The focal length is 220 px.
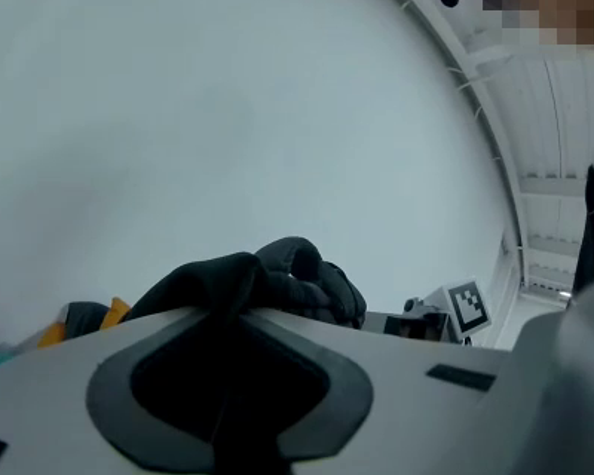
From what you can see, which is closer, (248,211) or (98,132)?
(98,132)

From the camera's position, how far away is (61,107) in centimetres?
30.6

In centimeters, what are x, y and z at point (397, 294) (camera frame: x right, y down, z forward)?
(54.0, 30.9, 123.8)

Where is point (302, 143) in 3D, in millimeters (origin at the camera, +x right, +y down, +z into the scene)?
(29, -319, 739)

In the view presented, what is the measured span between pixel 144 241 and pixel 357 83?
3.279 ft

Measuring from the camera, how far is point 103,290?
0.489 meters

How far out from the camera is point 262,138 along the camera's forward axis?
2.148 ft

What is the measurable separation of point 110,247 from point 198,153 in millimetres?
371

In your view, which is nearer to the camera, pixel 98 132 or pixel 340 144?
pixel 98 132

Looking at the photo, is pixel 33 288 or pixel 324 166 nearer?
pixel 33 288

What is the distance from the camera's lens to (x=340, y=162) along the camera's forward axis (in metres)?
0.849

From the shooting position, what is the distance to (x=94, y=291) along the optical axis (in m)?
0.475

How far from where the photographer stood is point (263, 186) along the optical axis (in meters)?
0.692

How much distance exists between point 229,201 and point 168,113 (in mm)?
315

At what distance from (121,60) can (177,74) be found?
0.173 meters

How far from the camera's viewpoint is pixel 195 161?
55.6 cm

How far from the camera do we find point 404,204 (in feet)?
3.686
